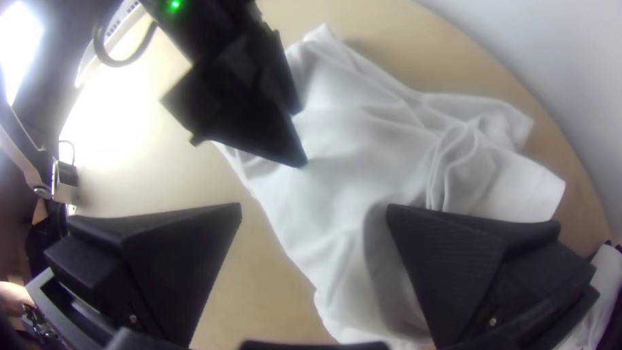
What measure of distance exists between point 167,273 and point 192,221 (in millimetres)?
20

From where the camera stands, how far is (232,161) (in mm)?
240

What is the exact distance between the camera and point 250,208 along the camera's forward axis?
0.756ft

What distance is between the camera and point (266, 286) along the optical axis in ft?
0.70

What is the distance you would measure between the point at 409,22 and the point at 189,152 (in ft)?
1.07

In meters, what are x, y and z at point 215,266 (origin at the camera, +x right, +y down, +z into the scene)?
(-0.039, 0.039, 0.086)

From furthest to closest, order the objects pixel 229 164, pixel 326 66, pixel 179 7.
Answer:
1. pixel 229 164
2. pixel 326 66
3. pixel 179 7

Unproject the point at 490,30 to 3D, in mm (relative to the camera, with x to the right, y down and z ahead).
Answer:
(310, -237, 252)

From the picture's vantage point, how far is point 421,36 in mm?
231

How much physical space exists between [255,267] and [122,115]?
1.113ft

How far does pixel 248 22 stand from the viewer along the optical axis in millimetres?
108

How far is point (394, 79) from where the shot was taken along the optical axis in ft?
0.74

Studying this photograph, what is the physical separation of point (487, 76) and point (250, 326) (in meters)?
0.40

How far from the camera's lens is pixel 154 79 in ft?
0.97

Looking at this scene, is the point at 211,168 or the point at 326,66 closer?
the point at 326,66

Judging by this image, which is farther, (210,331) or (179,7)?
(210,331)

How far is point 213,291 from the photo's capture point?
0.22 meters

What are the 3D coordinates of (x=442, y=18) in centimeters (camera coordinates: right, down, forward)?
(18.3, -21.2, 23.1)

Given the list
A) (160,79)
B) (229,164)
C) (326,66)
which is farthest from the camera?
(160,79)

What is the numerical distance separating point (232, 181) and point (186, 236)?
0.581 feet

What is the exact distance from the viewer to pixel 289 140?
0.14 meters

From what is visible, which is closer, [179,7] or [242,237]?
[179,7]

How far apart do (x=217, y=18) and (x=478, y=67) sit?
0.29 m
